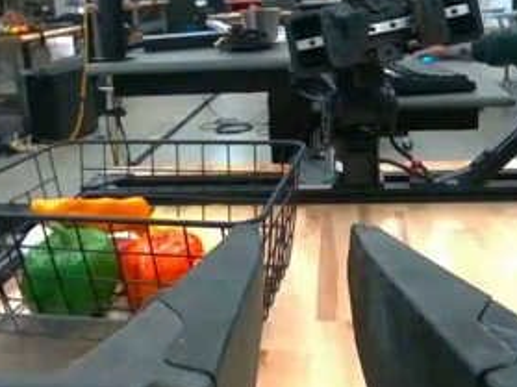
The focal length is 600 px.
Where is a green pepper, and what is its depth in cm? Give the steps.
Location: (67, 280)
Edge pixels: (26, 270), (117, 270)
Size in pixels = 117 - 26 = 91 px
Real size ≈ 7.4 cm
Depth = focal length · real size / size in pixels = 600 · 7.4 / 91 = 48.8 cm
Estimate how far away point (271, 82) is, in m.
1.10
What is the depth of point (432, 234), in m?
0.62
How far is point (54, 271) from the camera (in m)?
0.50
